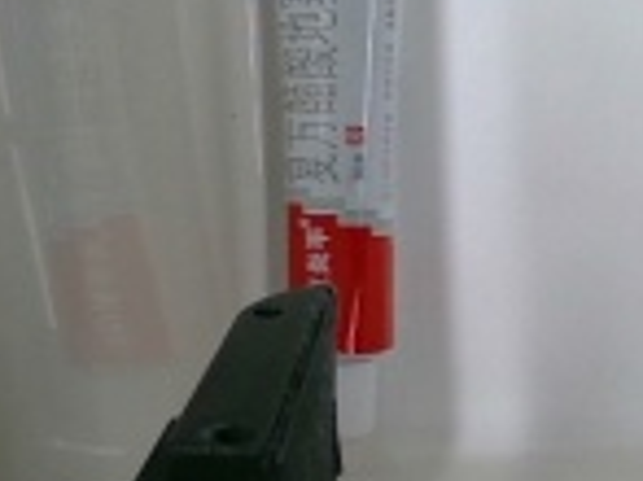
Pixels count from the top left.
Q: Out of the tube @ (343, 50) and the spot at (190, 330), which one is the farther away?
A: the spot at (190, 330)
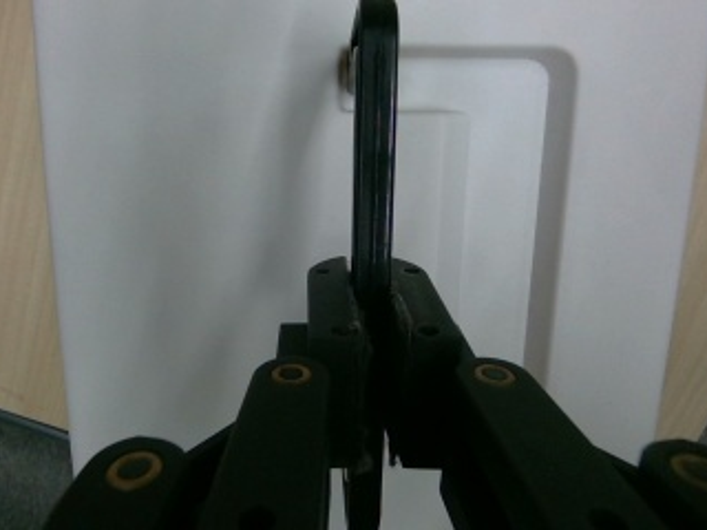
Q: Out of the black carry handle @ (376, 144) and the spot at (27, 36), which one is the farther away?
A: the spot at (27, 36)
